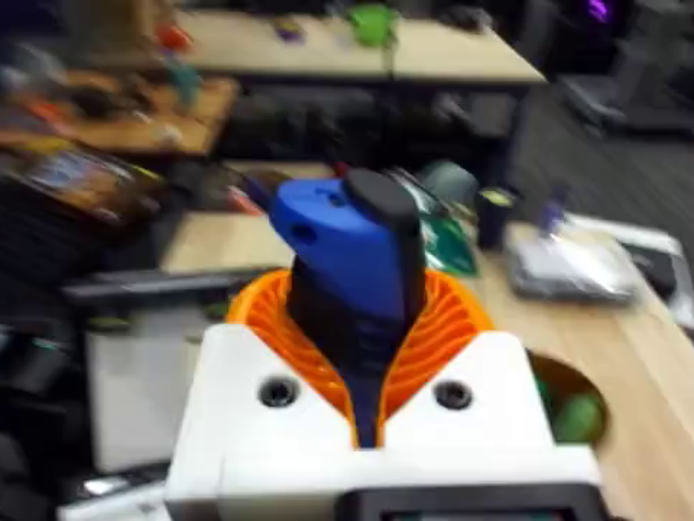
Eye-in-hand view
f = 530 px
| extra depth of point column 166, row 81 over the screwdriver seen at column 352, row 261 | 5.7 ft |
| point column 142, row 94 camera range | 5.6 ft |
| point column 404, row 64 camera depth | 7.5 ft |
